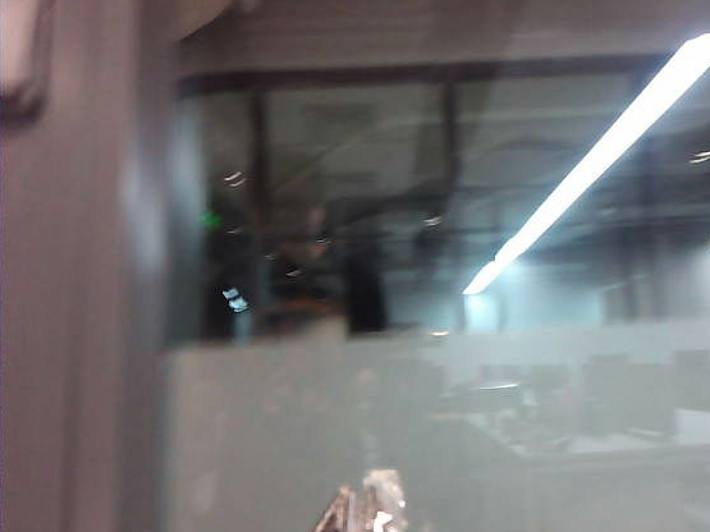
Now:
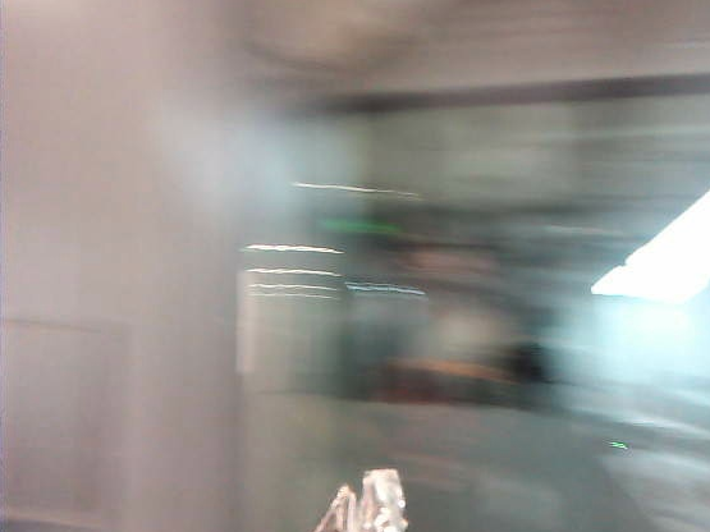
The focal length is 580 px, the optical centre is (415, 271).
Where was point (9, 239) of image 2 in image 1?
out of view
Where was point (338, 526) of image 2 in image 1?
on the gripper
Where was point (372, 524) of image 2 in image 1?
on the gripper
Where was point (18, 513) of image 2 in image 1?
out of view
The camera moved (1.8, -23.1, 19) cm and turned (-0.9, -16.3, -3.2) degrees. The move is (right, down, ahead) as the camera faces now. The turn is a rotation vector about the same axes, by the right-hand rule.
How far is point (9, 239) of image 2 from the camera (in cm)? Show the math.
Same point in image 1: out of view, so can't triangulate
Depth ≈ 31.2 cm
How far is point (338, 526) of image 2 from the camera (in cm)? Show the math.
Same point in image 1: it moves with the camera, so can't triangulate
Depth ≈ 8.4 cm
